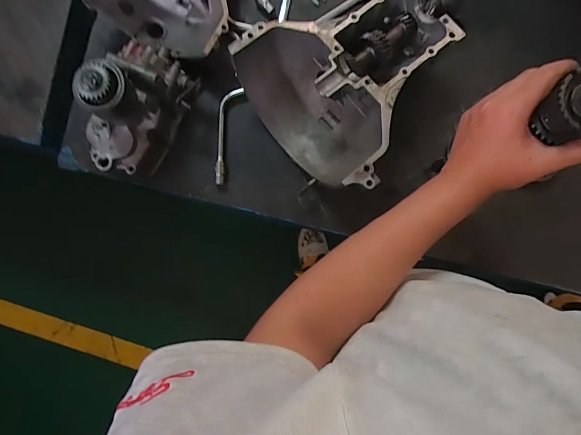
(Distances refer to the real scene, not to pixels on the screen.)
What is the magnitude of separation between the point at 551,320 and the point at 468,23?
617 mm

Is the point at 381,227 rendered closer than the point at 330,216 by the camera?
Yes

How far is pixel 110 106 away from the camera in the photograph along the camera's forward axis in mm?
506

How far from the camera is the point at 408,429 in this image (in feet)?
0.607

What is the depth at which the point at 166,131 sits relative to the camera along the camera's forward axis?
65.7 centimetres

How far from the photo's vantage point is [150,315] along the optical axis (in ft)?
4.582

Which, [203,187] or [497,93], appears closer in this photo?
[497,93]

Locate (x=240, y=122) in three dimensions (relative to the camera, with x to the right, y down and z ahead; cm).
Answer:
(-9.2, -17.4, 67.5)

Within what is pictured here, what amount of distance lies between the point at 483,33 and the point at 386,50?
243 millimetres

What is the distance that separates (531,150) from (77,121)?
0.677 metres

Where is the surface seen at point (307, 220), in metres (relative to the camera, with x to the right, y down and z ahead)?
(0.030, 0.006, 0.686)

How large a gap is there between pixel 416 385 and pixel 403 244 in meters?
0.148

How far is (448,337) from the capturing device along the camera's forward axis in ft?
0.899

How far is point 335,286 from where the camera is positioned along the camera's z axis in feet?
1.136

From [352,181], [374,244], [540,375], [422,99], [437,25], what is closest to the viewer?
[540,375]

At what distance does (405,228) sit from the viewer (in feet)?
1.234

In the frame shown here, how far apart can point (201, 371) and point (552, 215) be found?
67.9 cm

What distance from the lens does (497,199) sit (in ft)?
2.260

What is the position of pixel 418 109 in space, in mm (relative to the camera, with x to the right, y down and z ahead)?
(217, -186, 660)

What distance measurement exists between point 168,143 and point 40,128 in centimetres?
24.6

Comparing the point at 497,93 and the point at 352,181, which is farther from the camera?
the point at 352,181

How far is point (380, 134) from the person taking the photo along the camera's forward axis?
55.8cm

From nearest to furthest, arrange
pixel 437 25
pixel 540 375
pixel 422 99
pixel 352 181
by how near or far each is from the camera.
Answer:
pixel 540 375 < pixel 352 181 < pixel 437 25 < pixel 422 99
